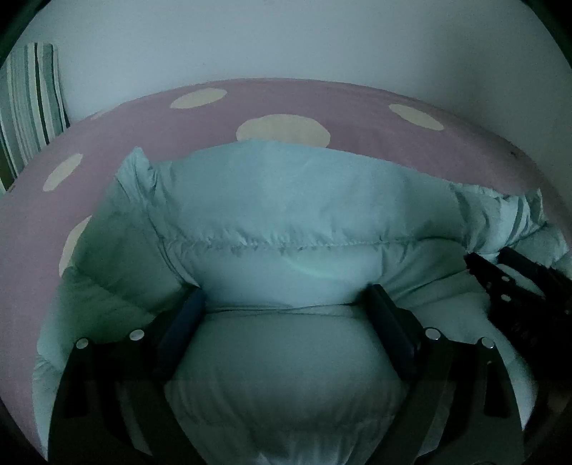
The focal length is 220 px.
Could you work out the distance between pixel (334, 112) and pixel (194, 260) (millimeters)?
=> 270 millimeters
closer to camera: pixel (157, 243) or pixel (244, 103)?
=> pixel (157, 243)
Estimate the camera's range to pixel (194, 260). Give it in millimeters.
=> 104 millimeters
